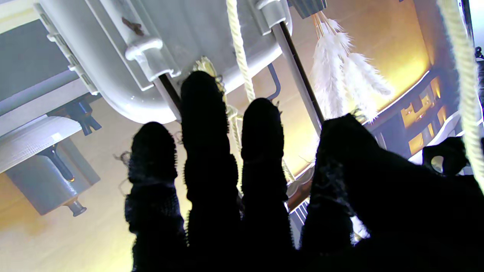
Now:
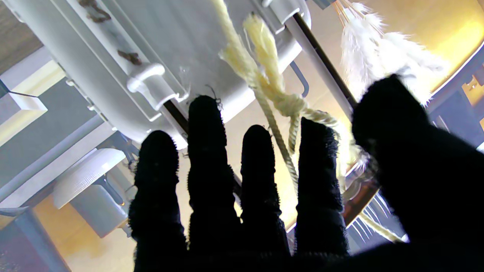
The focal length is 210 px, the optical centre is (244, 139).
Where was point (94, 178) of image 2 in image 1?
[39, 148]
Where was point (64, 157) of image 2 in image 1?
[4, 120]
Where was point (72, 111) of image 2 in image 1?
[20, 68]
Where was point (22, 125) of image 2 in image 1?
out of view
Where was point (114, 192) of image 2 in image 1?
[63, 165]
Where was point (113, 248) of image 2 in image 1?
[55, 227]
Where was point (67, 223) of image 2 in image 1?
out of view
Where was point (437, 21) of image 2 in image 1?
[392, 52]
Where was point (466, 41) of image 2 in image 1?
[410, 74]
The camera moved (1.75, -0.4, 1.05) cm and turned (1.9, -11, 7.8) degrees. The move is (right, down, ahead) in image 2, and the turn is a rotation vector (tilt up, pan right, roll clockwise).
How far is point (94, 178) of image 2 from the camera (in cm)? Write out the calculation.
In image 1: (39, 148)
Lens distortion: small
With the camera's turn undone = (39, 148) rotated by (-1.9, 11, -7.8) degrees = (108, 175)
Disparity in x = 108 - 94 = 14 px
Pixels from centre = 108 - 244 = -136 px
Depth = (focal length × move right - pixels from centre × move ahead) / disparity = (210 × 1.75 - (-136) × 1.05) / 14 = (367.5 - (-142.8)) / 14 = 510.3 / 14 = 36.5 cm
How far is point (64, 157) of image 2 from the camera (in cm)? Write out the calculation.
In image 1: (4, 120)
Lens distortion: too large to triangulate
Depth by eye ≈ 36.0 cm
